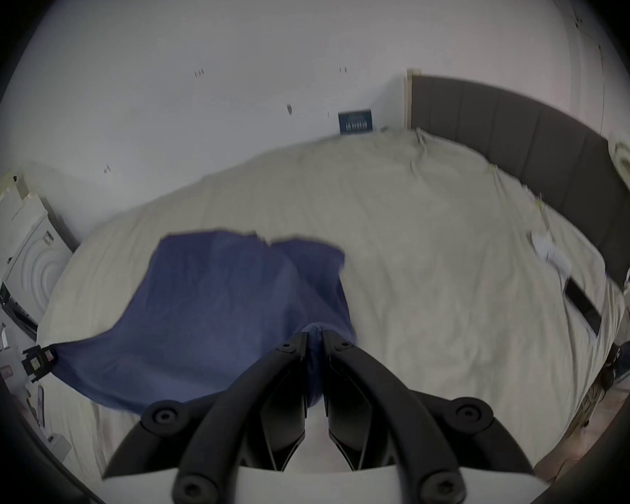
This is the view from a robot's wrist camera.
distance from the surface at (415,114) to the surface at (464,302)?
89.7 cm
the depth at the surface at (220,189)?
62.3 cm
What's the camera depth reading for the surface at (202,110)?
63.9 cm
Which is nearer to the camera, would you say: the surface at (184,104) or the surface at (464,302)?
The surface at (464,302)
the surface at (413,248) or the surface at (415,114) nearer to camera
The surface at (413,248)
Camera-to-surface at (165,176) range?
77.1 cm
